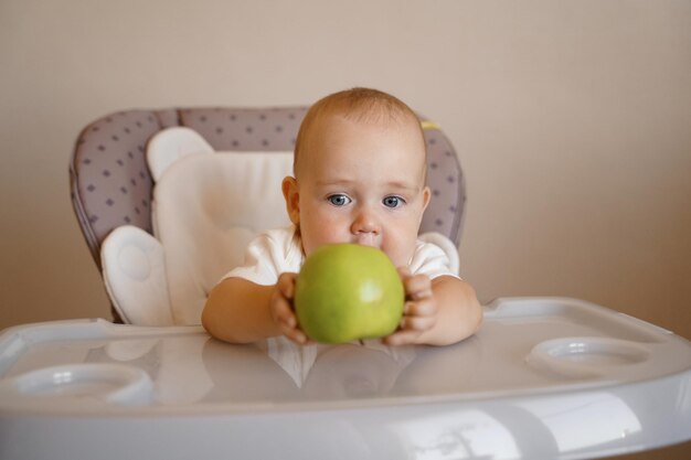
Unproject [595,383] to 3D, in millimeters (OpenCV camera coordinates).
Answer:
(216, 133, 609)

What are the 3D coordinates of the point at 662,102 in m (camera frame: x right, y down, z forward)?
(0.72, -0.29, 1.59)

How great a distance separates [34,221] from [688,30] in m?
1.56

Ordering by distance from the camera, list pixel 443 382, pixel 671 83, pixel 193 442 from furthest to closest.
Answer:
pixel 671 83
pixel 443 382
pixel 193 442

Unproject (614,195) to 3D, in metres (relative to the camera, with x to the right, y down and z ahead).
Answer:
(0.62, -0.08, 1.63)

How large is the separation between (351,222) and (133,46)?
39.6 inches

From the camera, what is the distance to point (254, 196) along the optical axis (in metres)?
1.20

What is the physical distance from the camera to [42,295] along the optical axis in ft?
5.58

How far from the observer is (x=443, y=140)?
48.4 inches

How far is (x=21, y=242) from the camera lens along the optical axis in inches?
66.3

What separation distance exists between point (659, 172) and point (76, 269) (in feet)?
4.55

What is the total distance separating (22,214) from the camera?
1.67m

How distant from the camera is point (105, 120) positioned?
1.17 metres

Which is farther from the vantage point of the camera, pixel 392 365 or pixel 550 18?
pixel 550 18

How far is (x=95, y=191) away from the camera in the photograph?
1058mm

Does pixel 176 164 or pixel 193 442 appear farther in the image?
pixel 176 164

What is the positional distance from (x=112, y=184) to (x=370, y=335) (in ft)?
2.09

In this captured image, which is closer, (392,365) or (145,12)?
(392,365)

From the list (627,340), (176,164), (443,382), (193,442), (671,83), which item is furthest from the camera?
(671,83)

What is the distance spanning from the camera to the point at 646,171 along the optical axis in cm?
160

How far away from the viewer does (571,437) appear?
0.57 meters

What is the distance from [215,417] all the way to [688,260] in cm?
139

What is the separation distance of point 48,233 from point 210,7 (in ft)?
2.17
